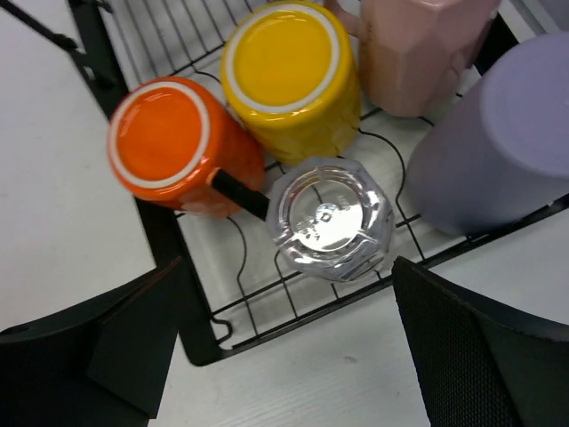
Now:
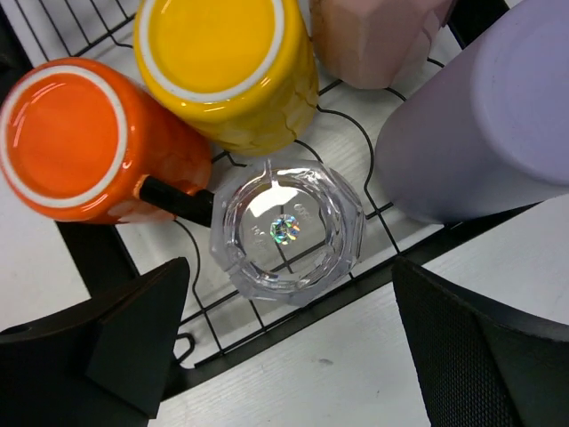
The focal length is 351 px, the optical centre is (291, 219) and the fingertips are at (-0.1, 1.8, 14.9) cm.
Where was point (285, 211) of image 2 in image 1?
[328, 200]
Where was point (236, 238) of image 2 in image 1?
[287, 220]
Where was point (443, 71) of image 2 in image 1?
[463, 95]
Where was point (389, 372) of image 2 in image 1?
[409, 375]
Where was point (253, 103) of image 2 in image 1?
[307, 117]
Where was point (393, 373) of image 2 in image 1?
[413, 376]
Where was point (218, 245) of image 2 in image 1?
[272, 223]
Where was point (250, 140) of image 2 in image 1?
[300, 150]
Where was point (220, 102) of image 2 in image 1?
[281, 114]
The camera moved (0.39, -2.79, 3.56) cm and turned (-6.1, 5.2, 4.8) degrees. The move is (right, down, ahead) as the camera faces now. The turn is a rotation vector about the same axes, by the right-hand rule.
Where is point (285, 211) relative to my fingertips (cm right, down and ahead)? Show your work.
Same point in image 1: (328, 200)
Lens distortion: small
Without the rotation = (328, 200) rotated by (6.1, -5.2, -4.8) degrees = (293, 161)
Shift in y = 161 − 211 = -50 px
Pixels from centre = 161 − 219 = -58 px
Depth = (focal length × move down − pixels from centre × move ahead) ÷ shift = (351 × (-2.79) − (-58) × 3.56) ÷ (-50) = (-979.29 − (-206.48)) ÷ (-50) = -772.81 ÷ (-50) = 15.5 cm
Right of the camera = (x − centre x) × depth ÷ focal length = (285 − 291) × 15.5 ÷ 351 = -0.3 cm
Down from the camera = (y − centre y) × depth ÷ focal length = (211 − 219) × 15.5 ÷ 351 = -0.4 cm
From the fingertips = (right, down, depth) − fingertips = (-0.3, -0.4, 15.5) − (-0.1, 1.8, 14.9) = (-0.2, -2.2, 0.6) cm
Between the fingers? no
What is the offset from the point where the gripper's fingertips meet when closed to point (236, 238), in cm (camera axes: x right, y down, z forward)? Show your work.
Same point in image 1: (287, 220)
Lens distortion: small
Without the rotation = (287, 220) rotated by (6.1, -5.2, -4.8) degrees = (253, 184)
Shift in y = 184 − 238 = -54 px
Pixels from centre = 184 − 219 = -35 px
Depth = (focal length × move down − pixels from centre × move ahead) ÷ shift = (351 × (-2.79) − (-35) × 3.56) ÷ (-54) = (-979.29 − (-124.6)) ÷ (-54) = -854.69 ÷ (-54) = 15.8 cm
Right of the camera = (x − centre x) × depth ÷ focal length = (236 − 291) × 15.8 ÷ 351 = -2.5 cm
Down from the camera = (y − centre y) × depth ÷ focal length = (238 − 219) × 15.8 ÷ 351 = 0.9 cm
From the fingertips = (right, down, depth) − fingertips = (-2.5, 0.9, 15.8) − (-0.1, 1.8, 14.9) = (-2.4, -0.9, 0.9) cm
Between the fingers? maybe
